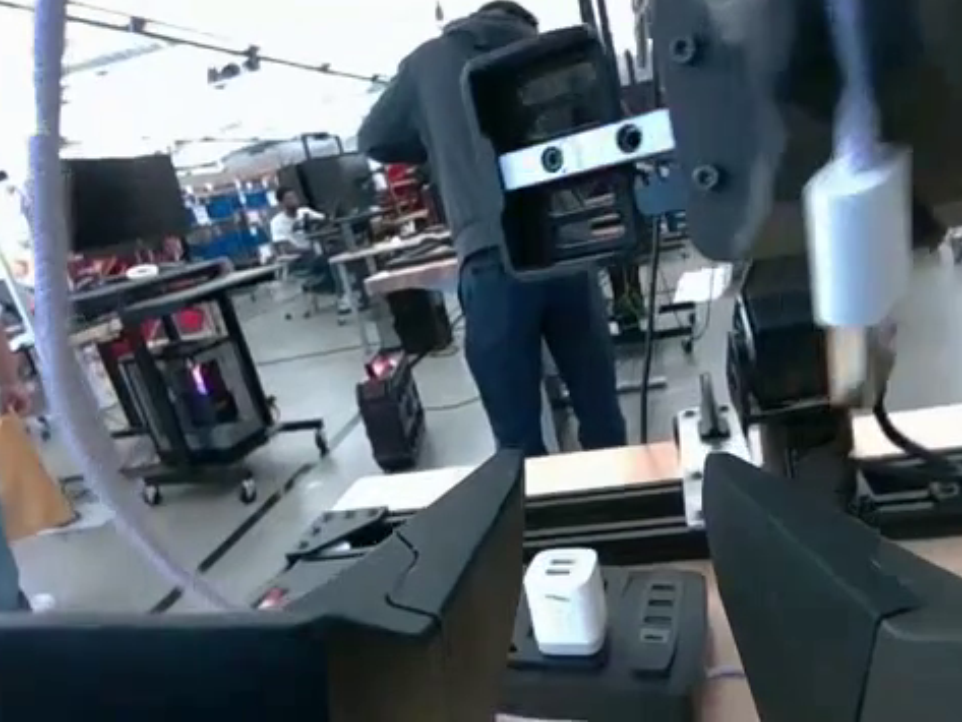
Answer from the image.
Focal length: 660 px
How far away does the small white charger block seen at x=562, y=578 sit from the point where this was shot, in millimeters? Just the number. 316
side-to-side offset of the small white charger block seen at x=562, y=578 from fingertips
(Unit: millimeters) left by 10
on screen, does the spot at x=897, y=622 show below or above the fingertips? below
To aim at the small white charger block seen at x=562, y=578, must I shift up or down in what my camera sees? down
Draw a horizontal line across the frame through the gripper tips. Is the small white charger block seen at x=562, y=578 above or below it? below
